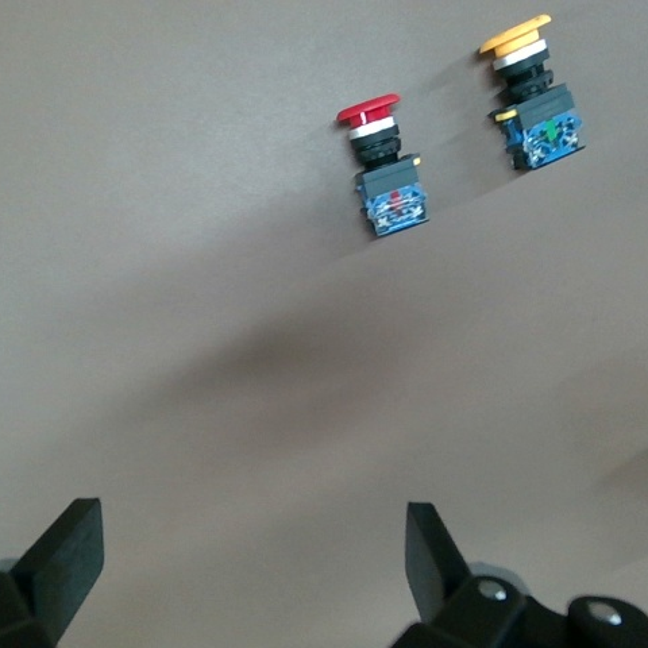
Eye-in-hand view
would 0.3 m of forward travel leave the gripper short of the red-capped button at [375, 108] nope
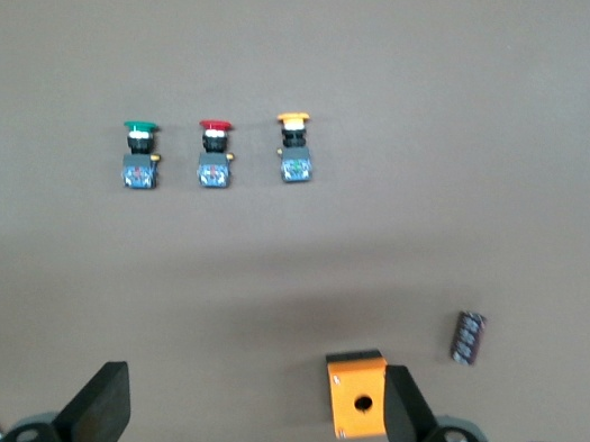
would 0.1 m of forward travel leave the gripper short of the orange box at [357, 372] yep
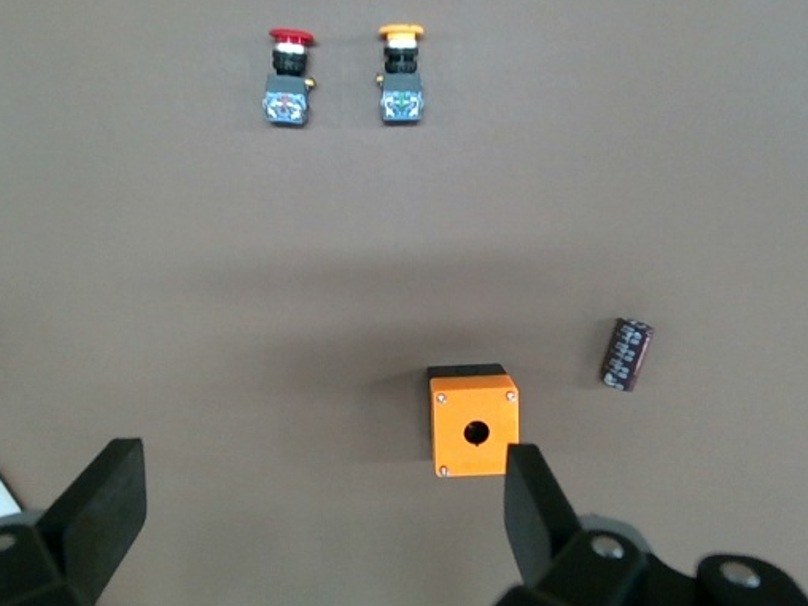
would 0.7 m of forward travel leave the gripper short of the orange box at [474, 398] nope
